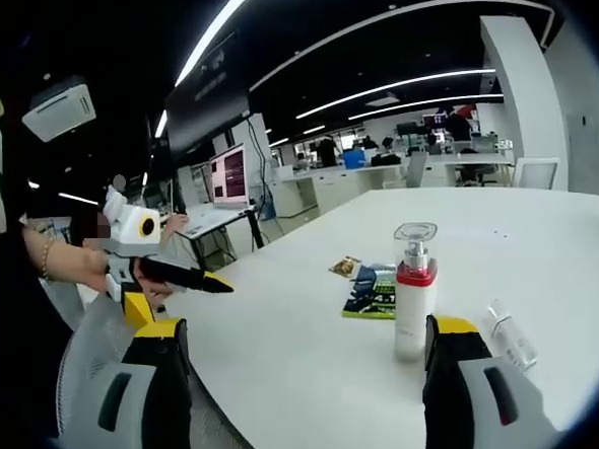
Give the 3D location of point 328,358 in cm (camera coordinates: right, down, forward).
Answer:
(3.7, 17.9, 24.5)

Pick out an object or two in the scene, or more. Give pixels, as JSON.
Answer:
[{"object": "small clear bottle", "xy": [512, 338]}]

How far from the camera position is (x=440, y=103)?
4.33 metres

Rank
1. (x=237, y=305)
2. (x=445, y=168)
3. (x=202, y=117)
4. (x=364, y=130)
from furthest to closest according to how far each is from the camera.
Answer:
(x=364, y=130)
(x=445, y=168)
(x=202, y=117)
(x=237, y=305)

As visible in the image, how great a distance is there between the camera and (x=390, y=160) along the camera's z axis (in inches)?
96.36

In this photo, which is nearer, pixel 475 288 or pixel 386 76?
pixel 475 288

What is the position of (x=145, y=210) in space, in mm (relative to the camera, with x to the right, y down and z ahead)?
(-196, -18, 223)

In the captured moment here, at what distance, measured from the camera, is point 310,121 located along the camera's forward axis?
5287 mm

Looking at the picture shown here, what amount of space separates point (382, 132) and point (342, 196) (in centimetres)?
353.5

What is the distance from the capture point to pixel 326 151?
489.5 centimetres

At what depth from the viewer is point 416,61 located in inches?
108.19

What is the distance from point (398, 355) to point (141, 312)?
280mm

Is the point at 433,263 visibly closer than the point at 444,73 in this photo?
Yes

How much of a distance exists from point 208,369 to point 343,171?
9.153 ft

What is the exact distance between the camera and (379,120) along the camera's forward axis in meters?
5.14

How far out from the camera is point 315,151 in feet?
16.43

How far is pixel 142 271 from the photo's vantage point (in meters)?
0.23

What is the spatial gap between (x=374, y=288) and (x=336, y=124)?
18.984 feet
